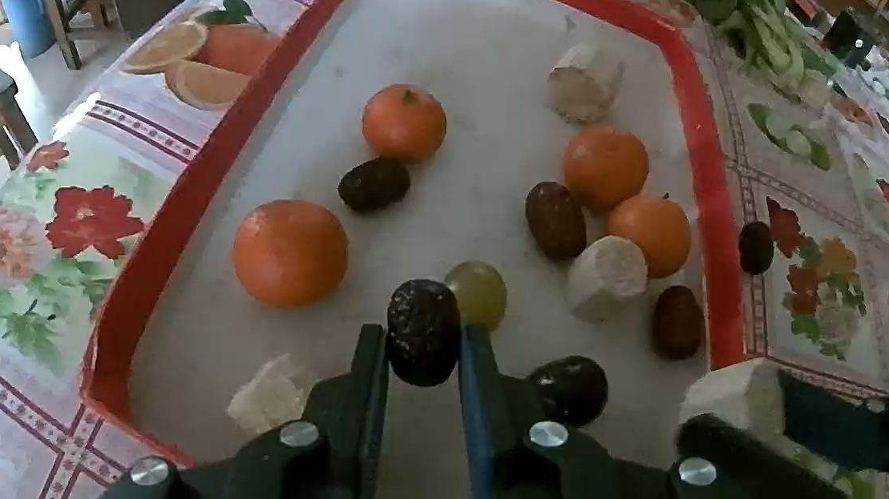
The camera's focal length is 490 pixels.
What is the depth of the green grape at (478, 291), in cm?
16.1
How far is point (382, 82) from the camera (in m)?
0.227
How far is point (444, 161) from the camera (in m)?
0.204
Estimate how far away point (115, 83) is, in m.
0.195
